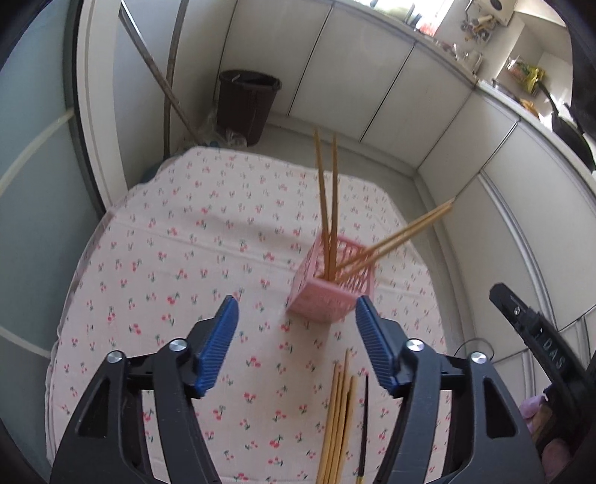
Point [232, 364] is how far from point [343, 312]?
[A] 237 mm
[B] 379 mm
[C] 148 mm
C
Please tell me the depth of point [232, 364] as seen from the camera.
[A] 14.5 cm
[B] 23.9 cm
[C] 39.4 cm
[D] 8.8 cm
B
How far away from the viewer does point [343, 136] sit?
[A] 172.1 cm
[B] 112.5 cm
B
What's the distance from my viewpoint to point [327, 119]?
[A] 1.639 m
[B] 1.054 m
B
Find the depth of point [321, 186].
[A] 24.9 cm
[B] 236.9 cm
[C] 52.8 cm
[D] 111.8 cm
A
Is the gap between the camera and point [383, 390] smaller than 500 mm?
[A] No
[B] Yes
B
